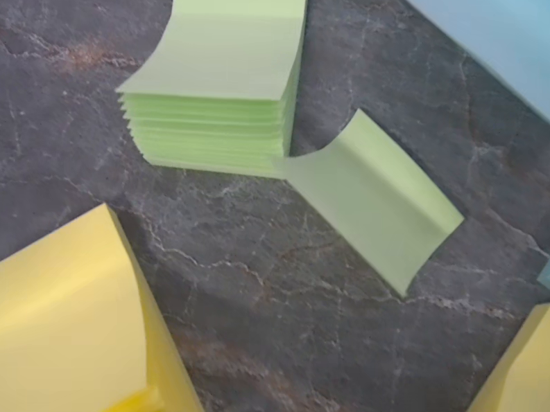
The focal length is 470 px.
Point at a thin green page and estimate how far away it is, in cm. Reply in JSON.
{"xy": [362, 183], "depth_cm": 16.4}
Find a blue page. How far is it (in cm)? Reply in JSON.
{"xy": [528, 35], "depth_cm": 16.6}
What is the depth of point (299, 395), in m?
0.15
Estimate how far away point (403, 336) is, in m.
0.15
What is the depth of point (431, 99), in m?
0.17
